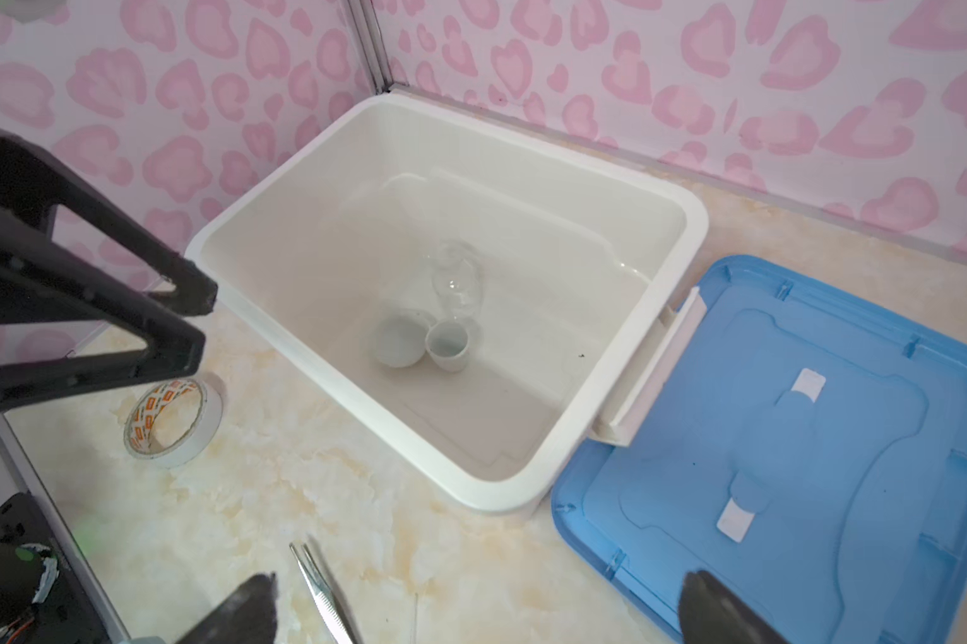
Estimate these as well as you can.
### In this wrist-cam shot, is the metal tweezers on the left or the right side of the fingers?
[A] left
[B] right
[A]

### How far off are the gripper fingertips from the white tub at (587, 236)?
[A] 30.4 cm
[B] 19.3 cm
[A]

### To center the gripper on the blue lid, go left or right?
[A] right
[B] left
[A]

